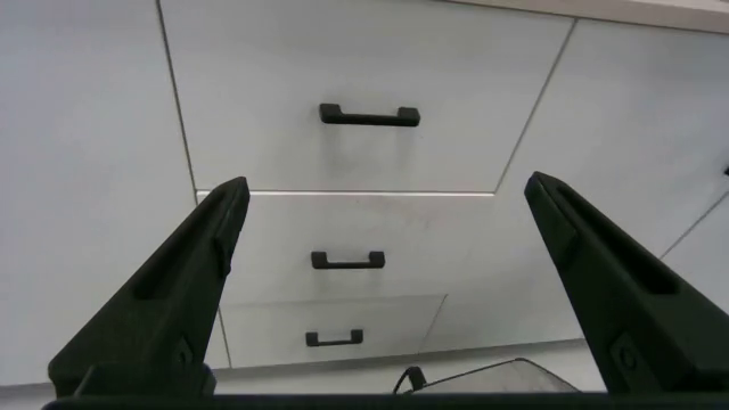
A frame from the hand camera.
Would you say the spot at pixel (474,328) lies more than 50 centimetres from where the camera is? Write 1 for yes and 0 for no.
1
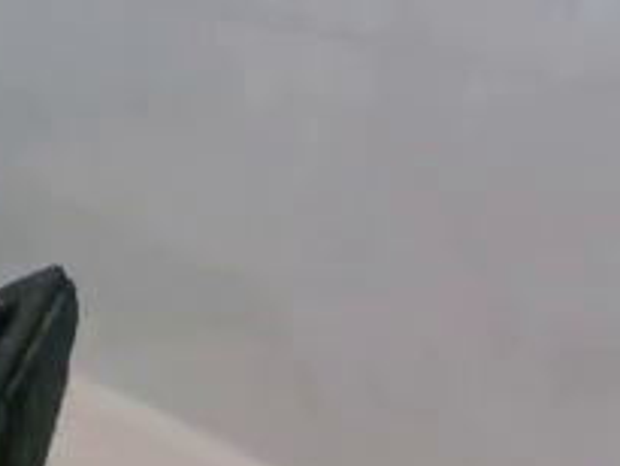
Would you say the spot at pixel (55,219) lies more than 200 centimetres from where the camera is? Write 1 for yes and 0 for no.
0
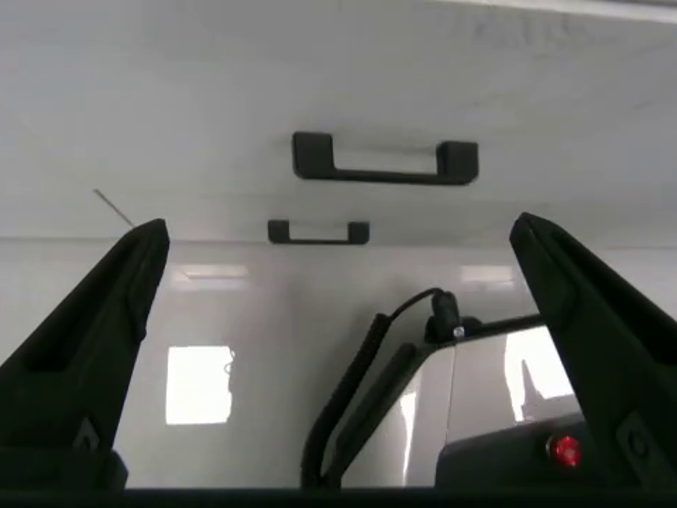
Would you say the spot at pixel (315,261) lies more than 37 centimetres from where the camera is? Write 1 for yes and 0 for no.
1
